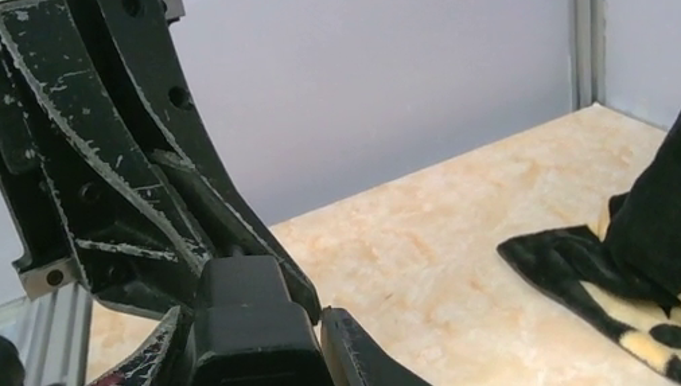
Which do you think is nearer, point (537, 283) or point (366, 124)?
point (537, 283)

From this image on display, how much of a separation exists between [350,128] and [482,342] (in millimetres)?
373

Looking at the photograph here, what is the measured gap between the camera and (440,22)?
2.496ft

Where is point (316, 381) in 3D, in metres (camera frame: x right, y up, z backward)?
(-0.004, -0.030, -0.092)

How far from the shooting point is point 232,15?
2.211ft

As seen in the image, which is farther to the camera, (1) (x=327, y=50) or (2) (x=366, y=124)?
(2) (x=366, y=124)

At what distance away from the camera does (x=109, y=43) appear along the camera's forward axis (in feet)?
0.582

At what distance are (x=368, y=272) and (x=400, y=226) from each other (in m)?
0.084

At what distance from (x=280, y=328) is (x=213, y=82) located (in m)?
0.637

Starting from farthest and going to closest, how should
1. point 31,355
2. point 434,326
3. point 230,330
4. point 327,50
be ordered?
point 327,50, point 31,355, point 434,326, point 230,330

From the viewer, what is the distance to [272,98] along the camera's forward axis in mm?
729

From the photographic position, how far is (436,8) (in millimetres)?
751

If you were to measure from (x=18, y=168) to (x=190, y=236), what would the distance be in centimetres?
6.6

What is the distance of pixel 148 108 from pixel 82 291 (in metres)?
0.613

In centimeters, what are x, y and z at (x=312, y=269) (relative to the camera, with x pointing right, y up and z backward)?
(-3.1, -8.4, -63.6)

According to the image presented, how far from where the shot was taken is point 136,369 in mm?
96

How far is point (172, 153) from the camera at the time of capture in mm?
174

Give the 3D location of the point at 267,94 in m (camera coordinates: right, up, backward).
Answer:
(-0.092, 0.120, -0.725)

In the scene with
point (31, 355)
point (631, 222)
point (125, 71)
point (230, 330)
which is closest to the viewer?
point (230, 330)

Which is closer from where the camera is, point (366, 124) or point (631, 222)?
point (631, 222)

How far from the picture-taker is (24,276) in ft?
0.631

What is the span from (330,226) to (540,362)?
312 millimetres

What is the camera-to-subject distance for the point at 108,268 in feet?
0.618
